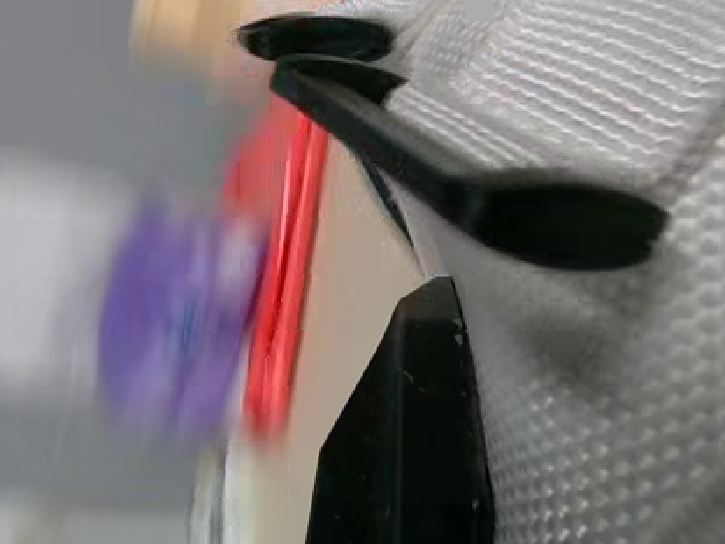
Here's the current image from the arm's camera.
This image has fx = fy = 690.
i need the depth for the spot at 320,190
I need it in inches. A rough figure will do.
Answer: 16
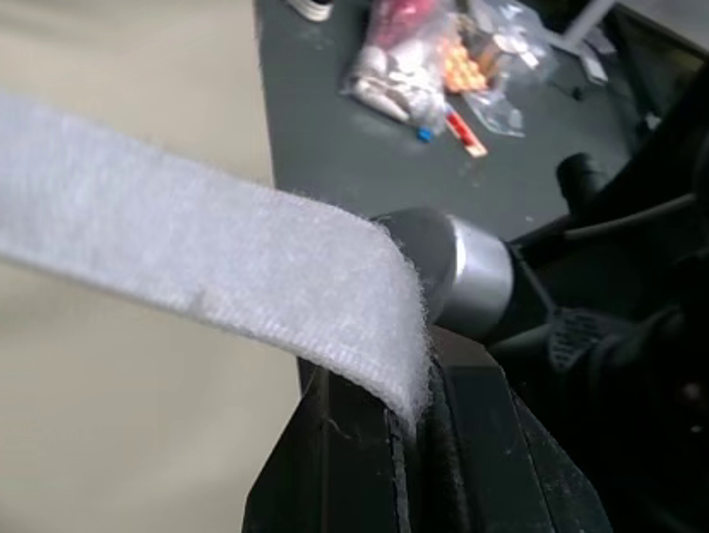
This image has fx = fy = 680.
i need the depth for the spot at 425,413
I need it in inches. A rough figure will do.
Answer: 3
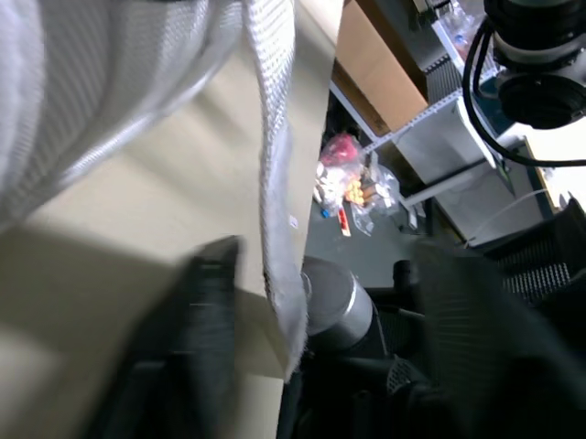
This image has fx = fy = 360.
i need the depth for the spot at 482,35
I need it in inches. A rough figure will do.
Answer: 10
